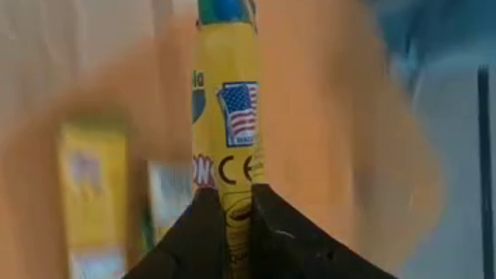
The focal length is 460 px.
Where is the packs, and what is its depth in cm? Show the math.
Pixel: (94, 205)
Endpoints: (64, 213), (128, 209)
Apparent span = √((128 - 64)² + (213 - 209)²) = 64 px
Physical span ≈ 3.2 cm
Distance from the camera = focal length · physical span / apparent span = 460 · 3.2 / 64 = 23.0 cm
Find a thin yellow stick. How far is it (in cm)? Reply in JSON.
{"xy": [226, 108], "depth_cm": 9.4}
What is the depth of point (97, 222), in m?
0.224
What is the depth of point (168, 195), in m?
0.242
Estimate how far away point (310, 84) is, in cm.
30.1
